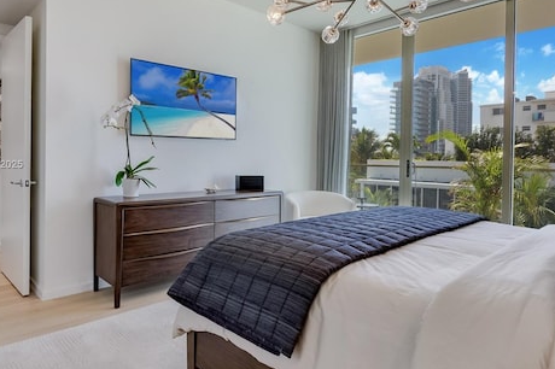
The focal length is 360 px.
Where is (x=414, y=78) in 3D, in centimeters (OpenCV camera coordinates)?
(157, -123, 427)

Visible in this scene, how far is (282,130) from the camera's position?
4.69 metres

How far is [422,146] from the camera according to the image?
4239mm

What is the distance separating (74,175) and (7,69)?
127 centimetres

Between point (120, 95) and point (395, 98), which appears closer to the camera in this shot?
point (120, 95)

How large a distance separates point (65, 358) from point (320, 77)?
4298 millimetres

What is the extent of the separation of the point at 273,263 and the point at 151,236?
69.6 inches

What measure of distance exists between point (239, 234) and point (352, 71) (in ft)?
12.0

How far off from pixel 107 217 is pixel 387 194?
317cm

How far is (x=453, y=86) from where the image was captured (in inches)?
159

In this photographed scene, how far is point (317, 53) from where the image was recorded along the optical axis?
5.04 m

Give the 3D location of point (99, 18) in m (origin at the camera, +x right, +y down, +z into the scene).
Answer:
(-1.55, -1.44, 3.00)

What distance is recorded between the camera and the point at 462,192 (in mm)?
3948

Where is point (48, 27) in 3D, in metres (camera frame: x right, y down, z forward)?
(-1.82, -1.25, 2.73)

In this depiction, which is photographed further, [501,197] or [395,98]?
[395,98]

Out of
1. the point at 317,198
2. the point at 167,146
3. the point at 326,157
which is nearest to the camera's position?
the point at 167,146

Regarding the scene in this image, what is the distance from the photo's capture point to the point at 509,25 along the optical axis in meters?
3.63

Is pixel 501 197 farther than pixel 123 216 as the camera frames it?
Yes

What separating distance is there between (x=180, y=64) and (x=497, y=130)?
10.6 feet

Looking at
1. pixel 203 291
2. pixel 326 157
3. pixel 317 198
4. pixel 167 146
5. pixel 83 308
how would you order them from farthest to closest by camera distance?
pixel 326 157
pixel 317 198
pixel 167 146
pixel 83 308
pixel 203 291

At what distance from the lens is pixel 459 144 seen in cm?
397

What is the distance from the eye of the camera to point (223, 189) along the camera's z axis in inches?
158

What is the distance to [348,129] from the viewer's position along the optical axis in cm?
484
